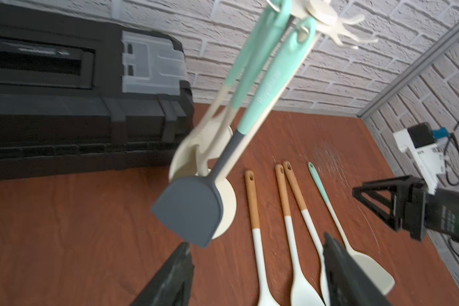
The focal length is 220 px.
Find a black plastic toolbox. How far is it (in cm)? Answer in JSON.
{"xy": [34, 95], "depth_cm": 27.0}
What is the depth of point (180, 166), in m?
0.317
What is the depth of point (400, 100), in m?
0.814
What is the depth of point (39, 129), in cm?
28.4
